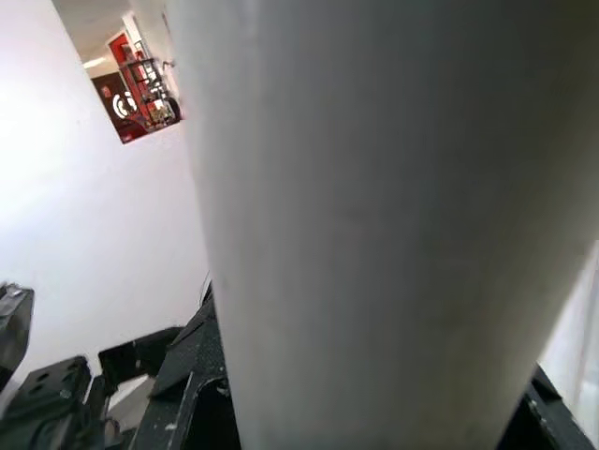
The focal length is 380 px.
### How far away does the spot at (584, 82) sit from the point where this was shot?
Roughly 0.041 m.

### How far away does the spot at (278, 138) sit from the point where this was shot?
Roughly 0.044 m.

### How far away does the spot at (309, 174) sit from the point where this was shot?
Roughly 0.044 m.

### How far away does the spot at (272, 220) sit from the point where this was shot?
Roughly 0.048 m.

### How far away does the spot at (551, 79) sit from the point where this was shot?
Roughly 0.040 m.

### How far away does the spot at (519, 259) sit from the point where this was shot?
Roughly 0.048 m.

